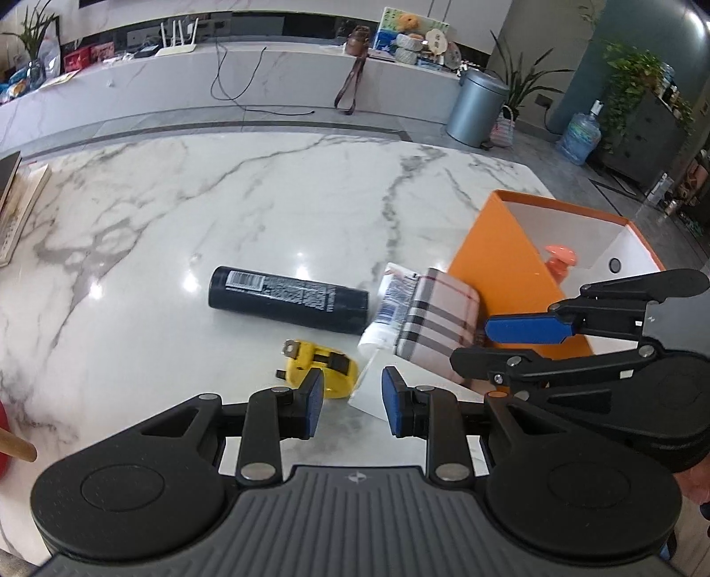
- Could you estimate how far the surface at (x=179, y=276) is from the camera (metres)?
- 0.284 m.
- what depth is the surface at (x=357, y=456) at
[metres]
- 0.225 m.
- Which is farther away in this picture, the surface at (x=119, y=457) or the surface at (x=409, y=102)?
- The surface at (x=409, y=102).
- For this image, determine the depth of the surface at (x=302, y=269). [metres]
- 0.320 m.
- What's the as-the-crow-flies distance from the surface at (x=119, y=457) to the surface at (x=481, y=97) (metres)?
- 1.791 m.
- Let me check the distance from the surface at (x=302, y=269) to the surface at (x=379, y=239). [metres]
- 0.098 m.
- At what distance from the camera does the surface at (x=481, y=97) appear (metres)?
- 1.355 m.
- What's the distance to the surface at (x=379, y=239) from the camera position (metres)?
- 0.367 m.
